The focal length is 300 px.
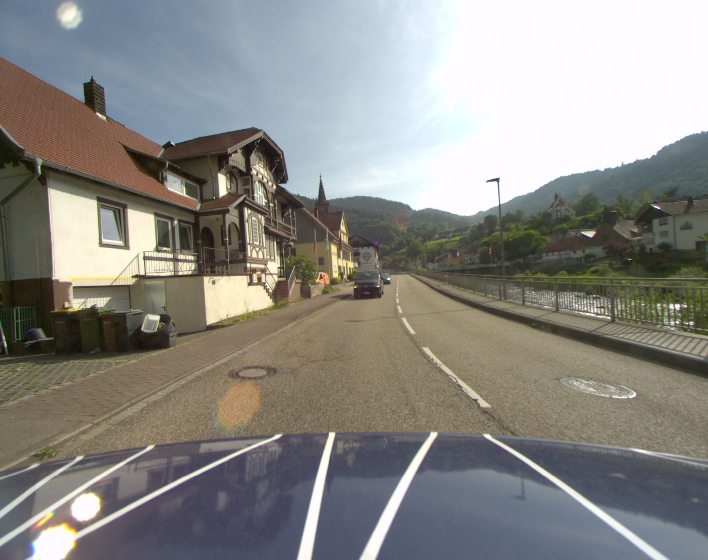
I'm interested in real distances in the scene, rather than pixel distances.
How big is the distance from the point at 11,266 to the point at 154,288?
3491 mm

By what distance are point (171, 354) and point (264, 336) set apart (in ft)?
8.17

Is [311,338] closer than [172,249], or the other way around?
[311,338]

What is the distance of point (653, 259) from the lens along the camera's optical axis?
69.0 m

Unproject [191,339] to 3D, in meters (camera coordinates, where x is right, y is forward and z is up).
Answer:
(-5.30, 9.37, -1.92)

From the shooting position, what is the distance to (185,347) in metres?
7.32

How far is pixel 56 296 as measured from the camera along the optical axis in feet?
24.5

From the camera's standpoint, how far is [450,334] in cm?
920

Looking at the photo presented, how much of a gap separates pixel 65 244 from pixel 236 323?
5.32 meters

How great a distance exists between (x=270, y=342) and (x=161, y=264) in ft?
22.0

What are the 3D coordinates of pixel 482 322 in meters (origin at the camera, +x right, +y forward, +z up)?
(4.86, 11.99, -1.62)

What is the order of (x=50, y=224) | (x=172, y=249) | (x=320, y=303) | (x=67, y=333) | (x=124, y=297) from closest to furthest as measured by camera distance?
(x=67, y=333)
(x=50, y=224)
(x=124, y=297)
(x=172, y=249)
(x=320, y=303)

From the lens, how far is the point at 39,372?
553 centimetres

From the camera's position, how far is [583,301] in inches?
398

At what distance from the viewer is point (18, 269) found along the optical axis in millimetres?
7498

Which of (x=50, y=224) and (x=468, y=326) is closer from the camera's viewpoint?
(x=50, y=224)

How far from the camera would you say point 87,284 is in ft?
27.4

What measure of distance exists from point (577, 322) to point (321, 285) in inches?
707

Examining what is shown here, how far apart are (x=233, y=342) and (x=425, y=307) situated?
11.5 metres

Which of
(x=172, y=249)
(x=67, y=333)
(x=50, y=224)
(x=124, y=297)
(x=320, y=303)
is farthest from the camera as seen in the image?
(x=320, y=303)

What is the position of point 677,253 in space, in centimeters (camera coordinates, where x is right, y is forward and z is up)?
(6059, 6175, 503)

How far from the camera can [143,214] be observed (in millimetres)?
10515

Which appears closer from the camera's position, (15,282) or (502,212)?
(15,282)
